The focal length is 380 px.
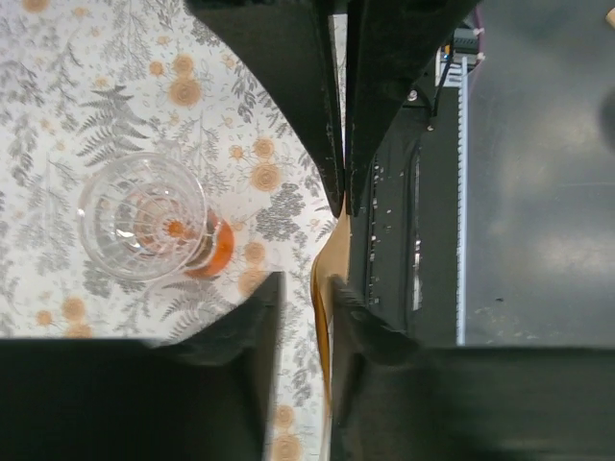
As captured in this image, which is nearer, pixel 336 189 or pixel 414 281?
pixel 336 189

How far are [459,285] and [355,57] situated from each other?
0.472m

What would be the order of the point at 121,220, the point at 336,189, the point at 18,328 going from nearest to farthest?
1. the point at 336,189
2. the point at 121,220
3. the point at 18,328

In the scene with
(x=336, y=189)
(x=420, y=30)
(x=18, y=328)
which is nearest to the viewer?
(x=420, y=30)

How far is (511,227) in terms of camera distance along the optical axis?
51.8 cm

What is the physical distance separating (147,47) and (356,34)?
22.36 inches

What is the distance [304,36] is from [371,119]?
3.8 centimetres

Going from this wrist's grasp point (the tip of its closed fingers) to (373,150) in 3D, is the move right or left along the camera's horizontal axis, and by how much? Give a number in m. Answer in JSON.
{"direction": "right", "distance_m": 0.023}

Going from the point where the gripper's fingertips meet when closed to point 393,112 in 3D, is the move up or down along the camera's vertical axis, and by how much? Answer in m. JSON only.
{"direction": "up", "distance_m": 0.054}

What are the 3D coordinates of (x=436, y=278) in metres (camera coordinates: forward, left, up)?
(0.505, -0.173, -0.060)

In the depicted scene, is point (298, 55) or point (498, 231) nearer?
point (298, 55)

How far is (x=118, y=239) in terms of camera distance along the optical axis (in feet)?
1.061

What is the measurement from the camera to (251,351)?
7.4cm

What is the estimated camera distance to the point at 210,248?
36.6 centimetres

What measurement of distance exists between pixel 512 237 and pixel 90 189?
50.9cm

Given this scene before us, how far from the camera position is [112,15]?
54.6 centimetres

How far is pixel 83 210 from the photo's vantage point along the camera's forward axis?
0.993 ft

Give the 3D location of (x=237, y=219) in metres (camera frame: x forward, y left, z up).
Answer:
(0.512, 0.097, 0.020)

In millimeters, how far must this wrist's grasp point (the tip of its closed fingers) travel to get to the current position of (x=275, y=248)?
361

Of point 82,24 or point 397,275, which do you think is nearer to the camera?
point 397,275

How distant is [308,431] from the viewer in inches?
18.80

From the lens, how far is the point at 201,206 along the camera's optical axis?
30.7 cm

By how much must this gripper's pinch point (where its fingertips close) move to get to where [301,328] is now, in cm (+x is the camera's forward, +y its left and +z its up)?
(34.5, 0.8, -10.6)

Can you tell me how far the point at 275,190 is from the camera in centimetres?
51.8

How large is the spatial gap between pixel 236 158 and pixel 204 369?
503 mm

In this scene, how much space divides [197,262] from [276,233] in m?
0.161

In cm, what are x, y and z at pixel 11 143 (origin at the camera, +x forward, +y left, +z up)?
(51.7, 41.5, 12.6)
